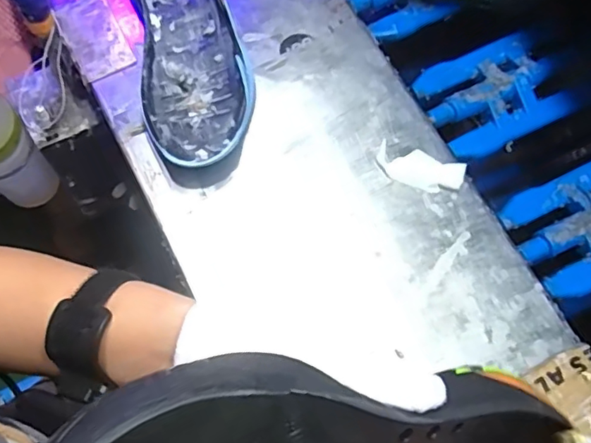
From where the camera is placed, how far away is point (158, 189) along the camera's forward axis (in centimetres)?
44.1

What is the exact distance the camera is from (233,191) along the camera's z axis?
1.471 ft

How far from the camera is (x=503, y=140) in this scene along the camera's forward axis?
52.8cm

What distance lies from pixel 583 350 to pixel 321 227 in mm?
204

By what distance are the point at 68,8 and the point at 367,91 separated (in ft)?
0.92

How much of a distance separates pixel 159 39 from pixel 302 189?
180 millimetres

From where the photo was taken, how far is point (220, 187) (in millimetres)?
447

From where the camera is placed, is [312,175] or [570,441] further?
[312,175]

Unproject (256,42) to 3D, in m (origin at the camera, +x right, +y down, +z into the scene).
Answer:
(-0.038, -0.156, 0.502)

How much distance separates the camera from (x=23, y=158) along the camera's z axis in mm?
533

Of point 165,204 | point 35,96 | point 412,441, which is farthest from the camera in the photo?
point 35,96

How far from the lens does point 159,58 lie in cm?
46.8

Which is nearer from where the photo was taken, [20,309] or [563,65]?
[20,309]

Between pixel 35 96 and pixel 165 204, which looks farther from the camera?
pixel 35 96

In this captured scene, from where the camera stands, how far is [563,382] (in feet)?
1.30

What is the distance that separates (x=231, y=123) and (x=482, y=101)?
226 millimetres

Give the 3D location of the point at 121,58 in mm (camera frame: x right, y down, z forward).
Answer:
(-156, -142, 484)

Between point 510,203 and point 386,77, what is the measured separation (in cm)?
15.0

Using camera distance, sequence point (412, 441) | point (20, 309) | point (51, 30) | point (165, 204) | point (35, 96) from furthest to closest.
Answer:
point (35, 96)
point (51, 30)
point (165, 204)
point (20, 309)
point (412, 441)

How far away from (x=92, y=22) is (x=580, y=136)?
45.0 cm

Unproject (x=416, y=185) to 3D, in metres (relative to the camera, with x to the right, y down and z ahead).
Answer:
(0.092, -0.026, 0.453)

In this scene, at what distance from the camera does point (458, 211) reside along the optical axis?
0.45 m

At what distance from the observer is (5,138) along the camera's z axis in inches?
19.53
